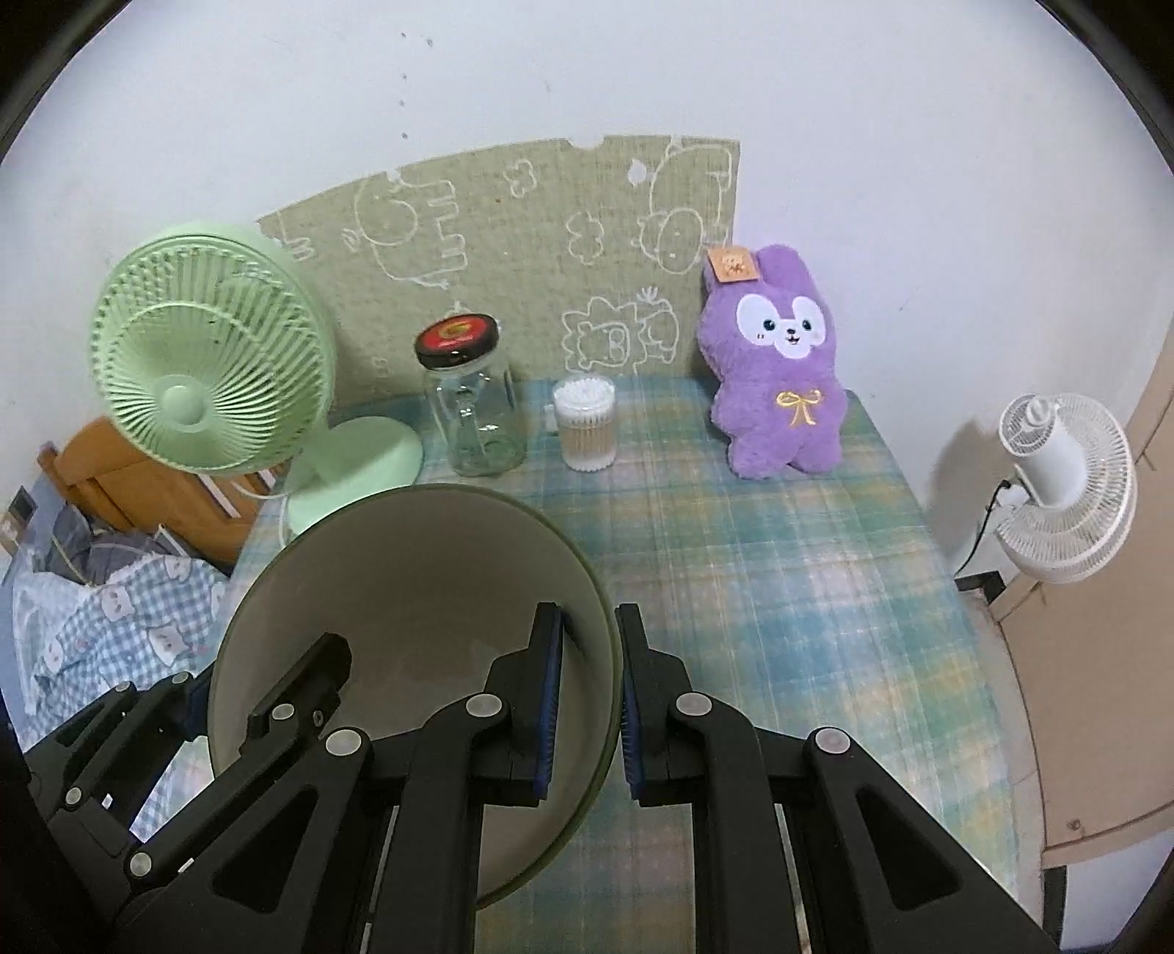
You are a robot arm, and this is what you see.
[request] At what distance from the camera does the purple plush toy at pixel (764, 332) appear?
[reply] 354 millimeters
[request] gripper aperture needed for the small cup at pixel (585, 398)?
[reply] 52 millimeters
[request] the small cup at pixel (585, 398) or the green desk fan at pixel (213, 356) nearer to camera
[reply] the green desk fan
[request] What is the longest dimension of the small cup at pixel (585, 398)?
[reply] 88 millimeters
